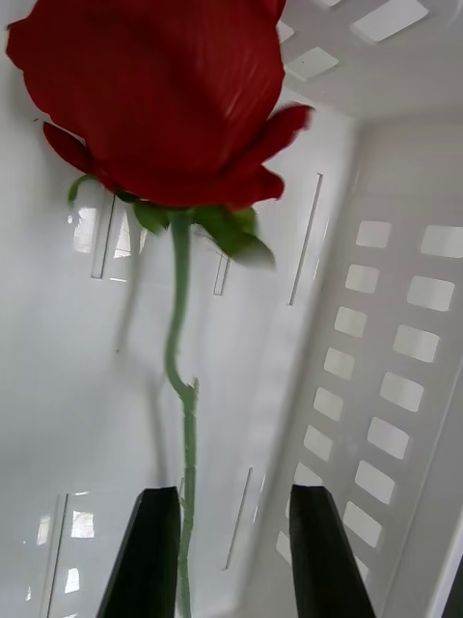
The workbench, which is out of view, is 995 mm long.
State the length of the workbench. The workbench is 995 mm long.
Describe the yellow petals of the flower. The petals are red, not yellow.
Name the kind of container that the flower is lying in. A white plastic basket
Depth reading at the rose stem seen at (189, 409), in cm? Close to 19.8 centimetres.
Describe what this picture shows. A red rose with a green stem lies in a white plastic basket with rows of holes in its side, with two dark gripper fingers at the bottom of the view.
